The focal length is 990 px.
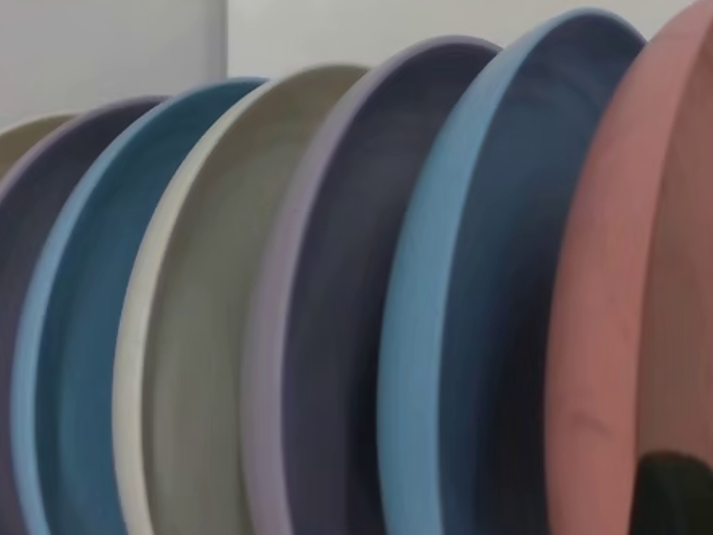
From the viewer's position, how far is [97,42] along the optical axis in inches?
15.44

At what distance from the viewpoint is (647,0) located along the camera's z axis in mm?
377

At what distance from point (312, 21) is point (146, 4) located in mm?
74

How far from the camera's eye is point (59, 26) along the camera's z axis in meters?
0.375

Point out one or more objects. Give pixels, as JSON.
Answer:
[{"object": "pink plate", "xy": [678, 275]}]

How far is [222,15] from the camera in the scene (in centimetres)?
46.4

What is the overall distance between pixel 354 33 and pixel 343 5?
0.57 inches

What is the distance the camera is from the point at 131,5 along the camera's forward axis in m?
0.410

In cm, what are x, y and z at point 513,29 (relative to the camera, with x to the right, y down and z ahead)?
(6.3, -9.5, 40.1)

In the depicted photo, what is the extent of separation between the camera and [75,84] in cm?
37.9

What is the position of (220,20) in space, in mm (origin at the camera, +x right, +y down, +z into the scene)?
(-62, -113, 461)

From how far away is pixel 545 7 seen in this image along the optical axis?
1.296ft

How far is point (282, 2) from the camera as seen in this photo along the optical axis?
0.458 meters
